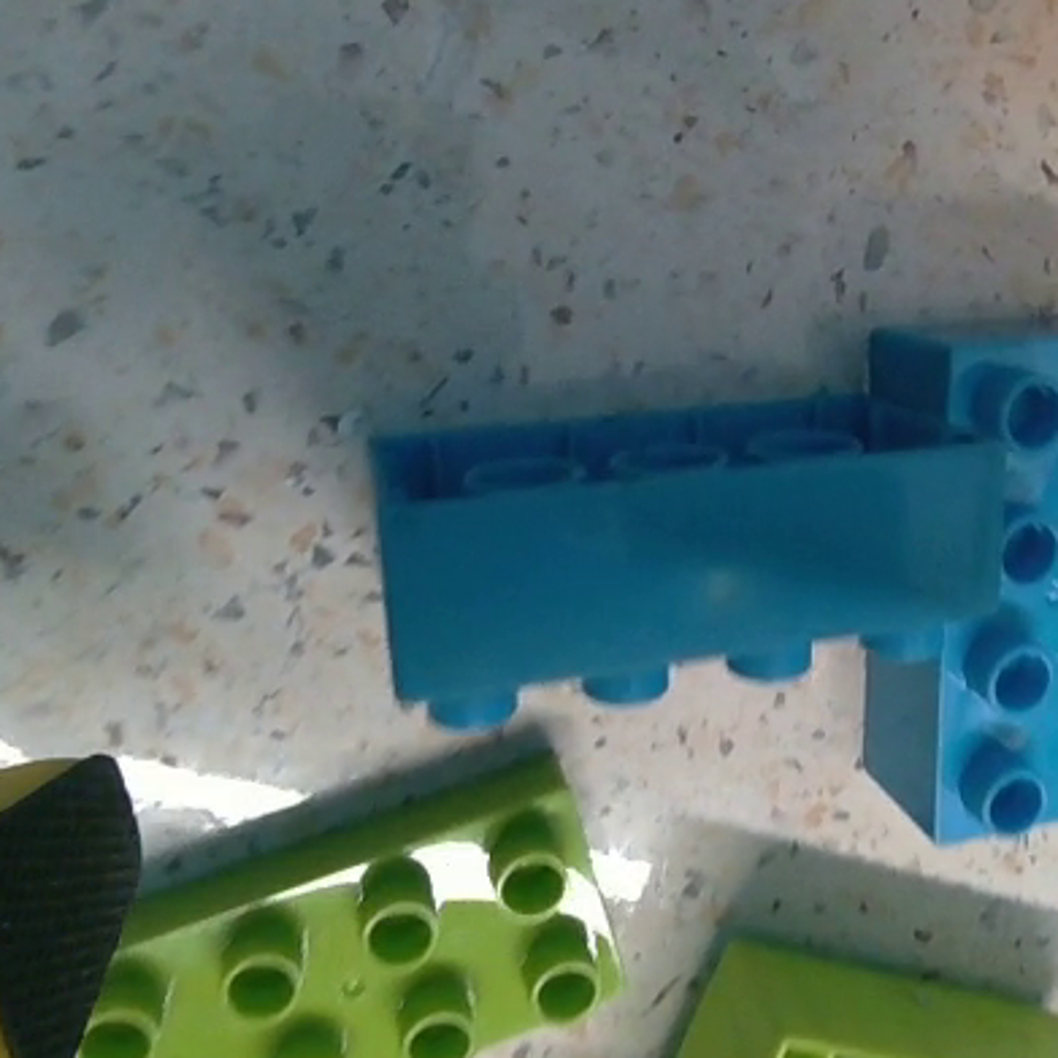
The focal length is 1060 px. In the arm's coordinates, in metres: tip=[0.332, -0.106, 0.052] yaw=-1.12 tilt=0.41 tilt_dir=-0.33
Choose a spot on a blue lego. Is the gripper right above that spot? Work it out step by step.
Blue lego: at (599, 553)
Spot straight below the gripper: (591, 741)
Error right in the image ≈ 0.000 m
Error up in the image ≈ 0.021 m
Image right, in the arm's axes = (cos(yaw), sin(yaw)) = (cos(-1.12), sin(-1.12)) = (0.436, -0.900)
Image up, in the arm's axes = (-sin(yaw), cos(yaw)) = (0.900, 0.436)
Move = error right × image right + error up × image up = 0.000 × (0.436, -0.900) + 0.021 × (0.900, 0.436) = (0.019, 0.009) m
New position = tip + move = (0.332, -0.106) + (0.019, 0.009) = (0.351, -0.097) m
Distance to move = √(0.019² + 0.009²) = 0.021 m
Lined up (within 0.02 m)? 0.021 ≥ 0.02, so no
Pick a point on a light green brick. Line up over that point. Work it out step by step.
Light green brick: at (407, 940)
Spot straight below the gripper: (591, 741)
Error right in the image ≈ -0.018 m
Error up in the image ≈ -0.031 m
Image right, in the arm's axes = (cos(yaw), sin(yaw)) = (cos(-1.12), sin(-1.12)) = (0.436, -0.900)
Image up, in the arm's axes = (-sin(yaw), cos(yaw)) = (0.900, 0.436)
Move = error right × image right + error up × image up = -0.018 × (0.436, -0.900) + (-0.031) × (0.900, 0.436) = (-0.036, 0.003) m
New position = tip + move = (0.332, -0.106) + (-0.036, 0.003) = (0.296, -0.103) m
Distance to move = √((-0.036)² + 0.003²) = 0.036 m
Already lined up (within 0.02 m)? 0.036 ≥ 0.02, so no
